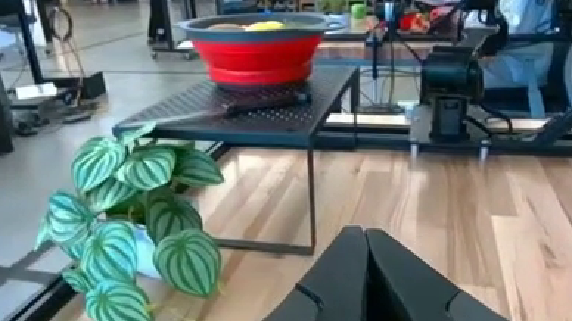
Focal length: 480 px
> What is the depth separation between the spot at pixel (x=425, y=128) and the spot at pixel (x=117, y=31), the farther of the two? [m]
by 5.13 metres
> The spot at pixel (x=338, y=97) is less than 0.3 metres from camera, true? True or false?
False
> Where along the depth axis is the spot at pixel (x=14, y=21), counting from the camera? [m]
The camera is 4.73 metres from the spot at pixel (x=14, y=21).
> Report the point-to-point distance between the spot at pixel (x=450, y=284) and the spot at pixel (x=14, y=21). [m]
I get 5.49 metres.
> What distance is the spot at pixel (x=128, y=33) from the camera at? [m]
6.04 metres.
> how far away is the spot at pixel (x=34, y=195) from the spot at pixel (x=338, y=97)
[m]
Best guess: 2.91 metres.
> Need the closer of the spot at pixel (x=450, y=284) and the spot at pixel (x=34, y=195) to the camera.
The spot at pixel (x=450, y=284) sits closer.
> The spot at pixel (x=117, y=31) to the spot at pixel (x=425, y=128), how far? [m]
I'd say 5.79 metres.
